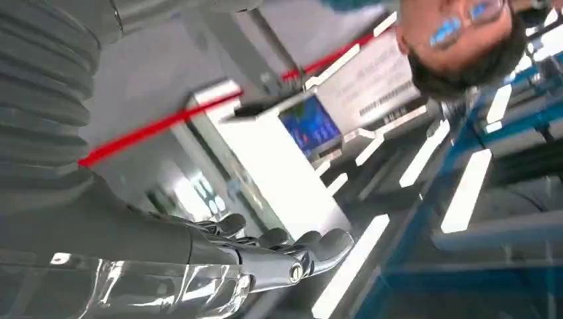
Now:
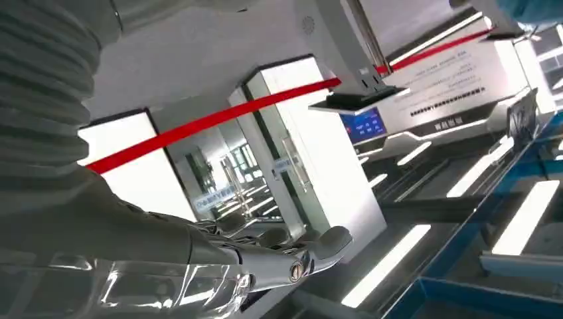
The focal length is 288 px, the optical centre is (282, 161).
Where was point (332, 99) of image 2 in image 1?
[241, 110]
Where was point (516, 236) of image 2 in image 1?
[462, 210]
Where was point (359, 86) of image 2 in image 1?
[261, 92]
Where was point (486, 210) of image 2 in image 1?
[435, 190]
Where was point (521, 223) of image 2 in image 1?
[465, 196]
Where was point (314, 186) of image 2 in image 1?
[269, 202]
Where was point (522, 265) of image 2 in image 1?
[469, 236]
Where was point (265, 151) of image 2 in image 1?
[216, 174]
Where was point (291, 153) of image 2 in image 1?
[240, 172]
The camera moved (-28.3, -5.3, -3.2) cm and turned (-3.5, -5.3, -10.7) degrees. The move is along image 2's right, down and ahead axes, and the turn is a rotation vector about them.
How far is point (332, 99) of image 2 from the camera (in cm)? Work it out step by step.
Same point in image 1: (241, 110)
Lens distortion: small
With the camera's turn undone = (241, 110) rotated by (3.5, 5.3, 10.7) degrees = (279, 88)
Disparity in x = 279 - 332 = -53 px
Pixels from centre = 279 - 282 = -3 px
Depth = (focal length * move right - pixels from centre * move ahead) / disparity = (288 * (-28.3) - (-3) * (-3.2)) / (-53) = (-8150.4 - 9.6) / (-53) = -8160 / (-53) = 154.0 cm
